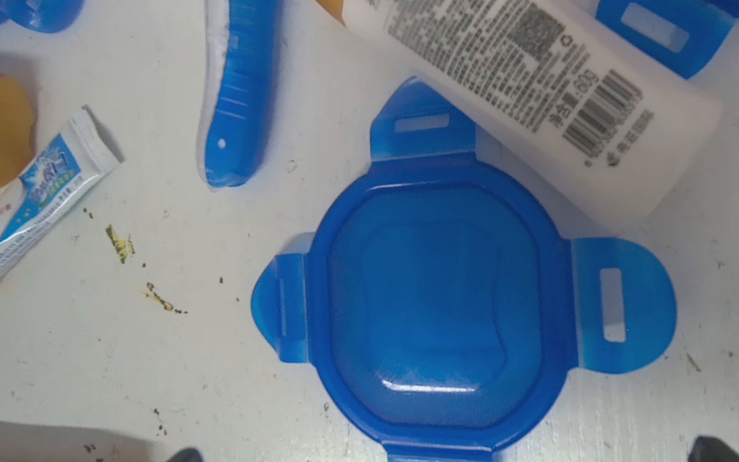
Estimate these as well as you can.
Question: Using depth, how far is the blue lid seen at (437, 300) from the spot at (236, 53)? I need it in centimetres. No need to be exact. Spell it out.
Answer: ten centimetres

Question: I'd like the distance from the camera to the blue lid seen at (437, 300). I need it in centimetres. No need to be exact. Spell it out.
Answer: fourteen centimetres

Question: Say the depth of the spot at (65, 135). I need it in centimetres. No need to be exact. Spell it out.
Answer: twenty centimetres

